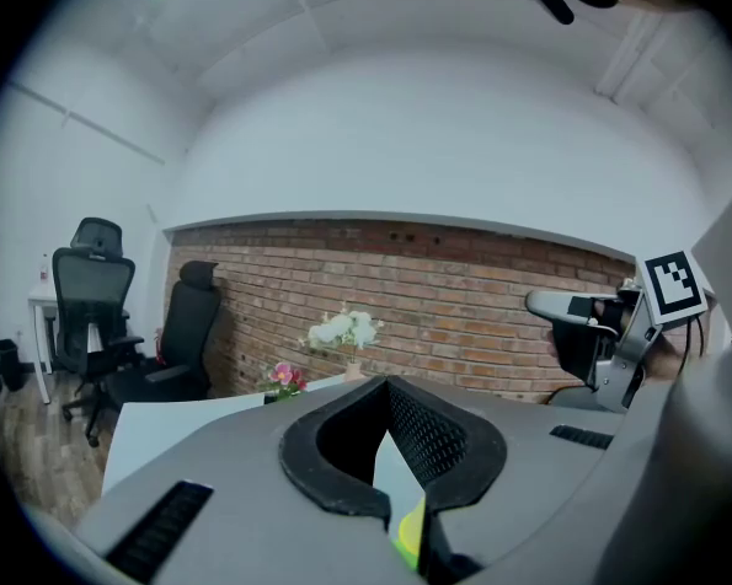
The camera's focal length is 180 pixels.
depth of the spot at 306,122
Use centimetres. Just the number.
84.1

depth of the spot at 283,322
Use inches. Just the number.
37.8

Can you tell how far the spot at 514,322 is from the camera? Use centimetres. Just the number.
64.3

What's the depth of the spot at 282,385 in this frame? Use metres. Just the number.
0.401

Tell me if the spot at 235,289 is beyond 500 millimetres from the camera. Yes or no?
Yes

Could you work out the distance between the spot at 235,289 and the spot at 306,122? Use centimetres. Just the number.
111.1

